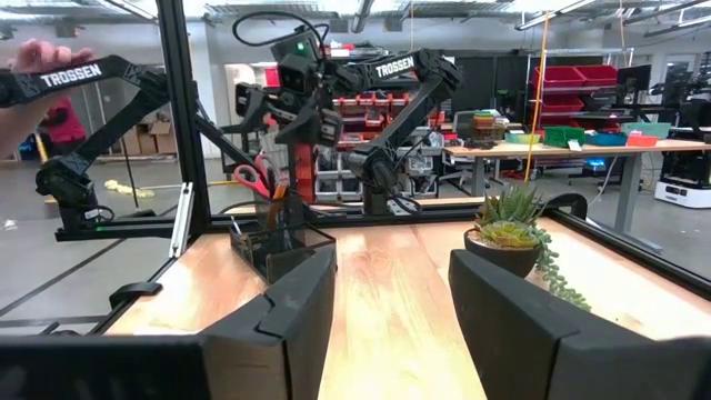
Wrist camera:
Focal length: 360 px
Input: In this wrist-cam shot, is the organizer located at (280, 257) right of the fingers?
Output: No.
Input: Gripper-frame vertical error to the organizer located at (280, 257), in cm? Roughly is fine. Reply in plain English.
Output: Go 19 centimetres down.
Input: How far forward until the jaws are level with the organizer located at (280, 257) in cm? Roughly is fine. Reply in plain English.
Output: 34 centimetres along the approach axis.
